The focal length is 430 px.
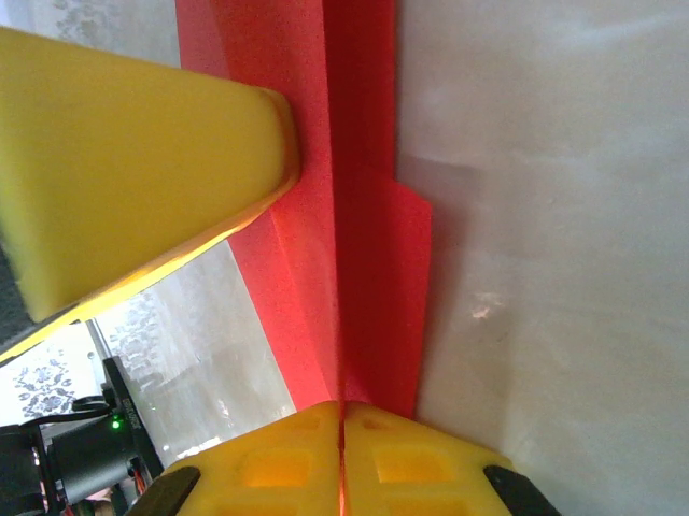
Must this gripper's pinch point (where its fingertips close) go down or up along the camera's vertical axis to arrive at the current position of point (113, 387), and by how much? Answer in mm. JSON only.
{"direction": "down", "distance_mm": 93}

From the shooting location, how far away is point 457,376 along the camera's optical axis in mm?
72

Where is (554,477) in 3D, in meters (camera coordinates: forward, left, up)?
(0.061, -0.031, -0.031)

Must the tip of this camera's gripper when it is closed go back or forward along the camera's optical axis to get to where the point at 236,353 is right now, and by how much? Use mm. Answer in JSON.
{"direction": "forward", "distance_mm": 60}

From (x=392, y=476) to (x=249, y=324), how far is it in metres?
0.08

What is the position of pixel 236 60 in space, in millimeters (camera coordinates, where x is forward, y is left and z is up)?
(97, 25, 47)

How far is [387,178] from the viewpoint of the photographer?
0.07 m

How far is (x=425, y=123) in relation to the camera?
0.07 meters

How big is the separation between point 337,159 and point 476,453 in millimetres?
55

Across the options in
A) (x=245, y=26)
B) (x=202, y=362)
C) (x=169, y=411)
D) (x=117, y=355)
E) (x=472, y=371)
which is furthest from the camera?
(x=117, y=355)

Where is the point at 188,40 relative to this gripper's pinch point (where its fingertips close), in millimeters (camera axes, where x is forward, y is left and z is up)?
(26, 45, 98)

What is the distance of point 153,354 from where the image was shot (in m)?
0.28

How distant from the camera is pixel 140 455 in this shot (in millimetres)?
367

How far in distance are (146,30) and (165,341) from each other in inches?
6.20

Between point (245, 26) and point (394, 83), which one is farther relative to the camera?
point (245, 26)

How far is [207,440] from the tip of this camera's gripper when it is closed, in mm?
149

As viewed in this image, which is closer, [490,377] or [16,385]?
[490,377]

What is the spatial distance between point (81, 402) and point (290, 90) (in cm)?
47.9

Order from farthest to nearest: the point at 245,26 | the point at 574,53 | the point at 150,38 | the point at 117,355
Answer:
the point at 117,355
the point at 150,38
the point at 245,26
the point at 574,53

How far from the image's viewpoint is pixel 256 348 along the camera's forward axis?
137 mm

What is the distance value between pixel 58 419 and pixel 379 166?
43.7 cm

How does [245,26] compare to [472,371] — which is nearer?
[472,371]

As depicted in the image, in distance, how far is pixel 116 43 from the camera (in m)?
0.20

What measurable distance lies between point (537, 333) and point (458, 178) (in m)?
0.03

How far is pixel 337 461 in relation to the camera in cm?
6.5

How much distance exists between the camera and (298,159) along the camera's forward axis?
0.08 m

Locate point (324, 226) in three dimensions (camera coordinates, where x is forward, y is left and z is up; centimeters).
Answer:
(8.6, 0.4, 0.7)
